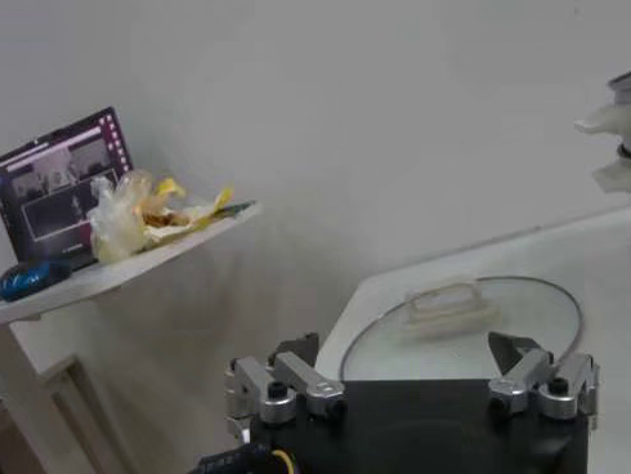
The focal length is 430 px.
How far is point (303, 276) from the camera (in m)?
0.903
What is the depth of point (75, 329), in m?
1.119
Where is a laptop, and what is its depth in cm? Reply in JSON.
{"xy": [56, 187], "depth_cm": 86.8}
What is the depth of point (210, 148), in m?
0.861
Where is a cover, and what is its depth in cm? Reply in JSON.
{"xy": [461, 322], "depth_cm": 49.6}
